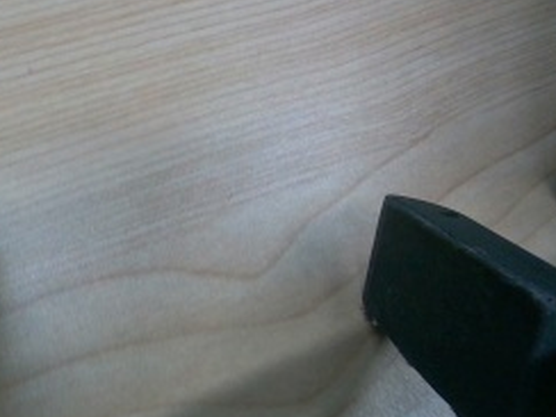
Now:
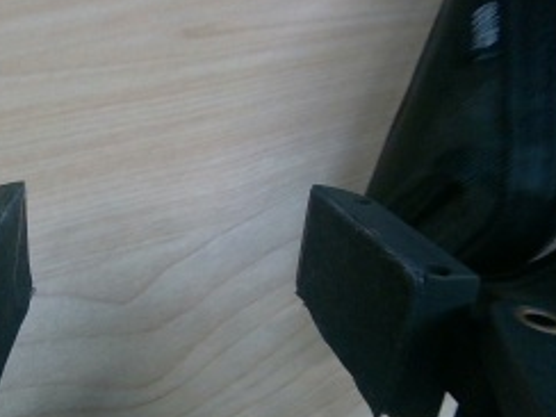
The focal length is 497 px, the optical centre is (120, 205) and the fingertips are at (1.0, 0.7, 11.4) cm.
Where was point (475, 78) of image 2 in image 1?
out of view
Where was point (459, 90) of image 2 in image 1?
out of view
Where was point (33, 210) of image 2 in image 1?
[100, 154]
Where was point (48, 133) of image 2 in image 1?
[113, 42]
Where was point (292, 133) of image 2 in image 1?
[451, 21]
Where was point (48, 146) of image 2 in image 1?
[115, 61]
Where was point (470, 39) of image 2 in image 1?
out of view
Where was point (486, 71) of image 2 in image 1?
out of view
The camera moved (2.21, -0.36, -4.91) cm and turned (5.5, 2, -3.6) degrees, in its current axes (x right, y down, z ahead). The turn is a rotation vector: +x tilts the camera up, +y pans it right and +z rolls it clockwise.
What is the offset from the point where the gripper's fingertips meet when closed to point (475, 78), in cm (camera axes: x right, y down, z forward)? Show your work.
Same point in image 1: out of view, so can't triangulate
Estimated depth ~ 12.1 cm
Right of the camera = (x - centre x) * depth / focal length = (475 - 120) * 12.1 / 497 = 8.6 cm
Down from the camera = (y - centre y) * depth / focal length = (78 - 205) * 12.1 / 497 = -3.1 cm
Offset = (right, down, depth) - fingertips = (8.6, -3.1, 12.1) - (1.0, 0.7, 11.4) = (7.6, -3.8, 0.7) cm
Between the fingers? no
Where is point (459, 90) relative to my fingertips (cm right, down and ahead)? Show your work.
Same point in image 1: out of view, so can't triangulate
Estimated depth ~ 12.4 cm
Right of the camera = (x - centre x) * depth / focal length = (459 - 120) * 12.4 / 497 = 8.5 cm
Down from the camera = (y - centre y) * depth / focal length = (90 - 205) * 12.4 / 497 = -2.9 cm
Offset = (right, down, depth) - fingertips = (8.5, -2.9, 12.4) - (1.0, 0.7, 11.4) = (7.5, -3.6, 1.0) cm
Between the fingers? no
